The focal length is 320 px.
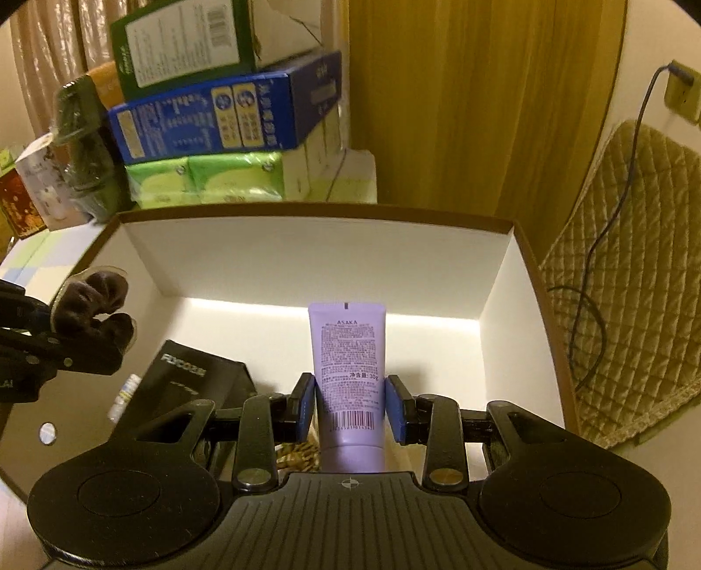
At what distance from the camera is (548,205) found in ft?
1.889

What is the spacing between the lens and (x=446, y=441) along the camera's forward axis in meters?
0.070

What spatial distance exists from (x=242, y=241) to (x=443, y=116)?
41.5 cm

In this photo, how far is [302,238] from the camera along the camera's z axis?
23.9cm

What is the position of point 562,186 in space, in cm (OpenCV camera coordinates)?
(44.3, -24.2, 53.5)

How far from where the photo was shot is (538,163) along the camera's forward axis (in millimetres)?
507

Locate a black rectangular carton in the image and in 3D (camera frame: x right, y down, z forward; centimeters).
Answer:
(189,386), at (-11.0, 5.7, 20.8)

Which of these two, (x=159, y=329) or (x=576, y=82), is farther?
(x=576, y=82)

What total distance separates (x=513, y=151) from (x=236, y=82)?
0.478m

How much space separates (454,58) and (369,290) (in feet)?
1.349

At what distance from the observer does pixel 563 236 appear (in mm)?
512

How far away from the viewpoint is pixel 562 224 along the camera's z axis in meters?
0.604

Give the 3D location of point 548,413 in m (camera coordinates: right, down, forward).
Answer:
(0.104, 0.056, 0.139)

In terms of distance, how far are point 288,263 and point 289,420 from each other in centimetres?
18.2

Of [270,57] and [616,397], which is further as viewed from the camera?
[616,397]

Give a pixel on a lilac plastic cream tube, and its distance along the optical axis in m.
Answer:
(348,350), 0.140 m

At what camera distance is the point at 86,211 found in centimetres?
40.4

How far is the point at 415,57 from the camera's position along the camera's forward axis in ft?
1.274

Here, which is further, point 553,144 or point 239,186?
point 553,144
